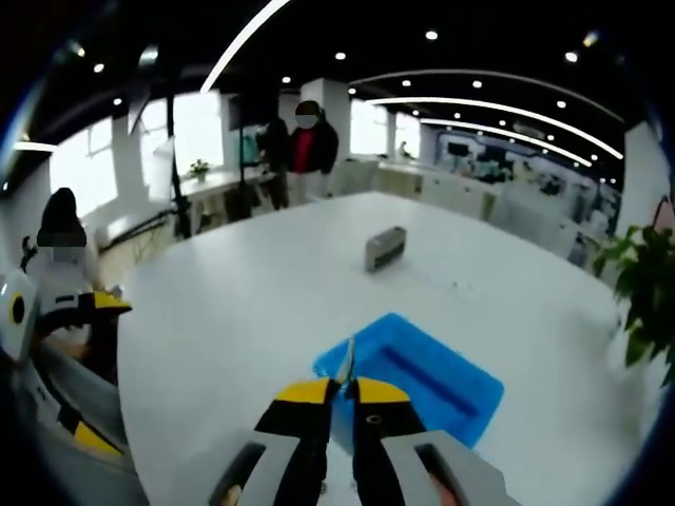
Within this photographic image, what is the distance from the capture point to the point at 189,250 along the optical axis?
54.3 cm

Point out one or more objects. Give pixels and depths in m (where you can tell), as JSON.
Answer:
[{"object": "tweezers", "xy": [345, 362]}, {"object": "potted plant", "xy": [643, 286]}, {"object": "table", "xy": [301, 253], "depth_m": 0.520}, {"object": "container", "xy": [432, 391], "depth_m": 0.218}]

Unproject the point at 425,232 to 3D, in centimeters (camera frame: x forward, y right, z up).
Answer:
(65.6, 26.5, 11.2)

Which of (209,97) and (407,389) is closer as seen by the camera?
(407,389)

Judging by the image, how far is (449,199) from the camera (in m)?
2.313

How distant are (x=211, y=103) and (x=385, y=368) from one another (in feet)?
15.222

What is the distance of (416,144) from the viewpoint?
531.3cm

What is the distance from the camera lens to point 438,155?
4.887m

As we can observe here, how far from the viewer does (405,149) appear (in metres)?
5.182

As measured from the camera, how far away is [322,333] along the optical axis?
31.0 centimetres

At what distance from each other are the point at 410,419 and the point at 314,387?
0.043 metres

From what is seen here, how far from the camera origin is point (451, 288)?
1.327 feet

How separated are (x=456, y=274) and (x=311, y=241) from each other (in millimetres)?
365

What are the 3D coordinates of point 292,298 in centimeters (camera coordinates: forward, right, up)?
(37.7, -8.2, -5.2)

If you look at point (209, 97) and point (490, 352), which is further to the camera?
point (209, 97)

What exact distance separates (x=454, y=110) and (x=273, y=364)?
6278mm

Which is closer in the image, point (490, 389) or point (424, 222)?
point (490, 389)

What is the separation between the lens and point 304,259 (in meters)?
0.496
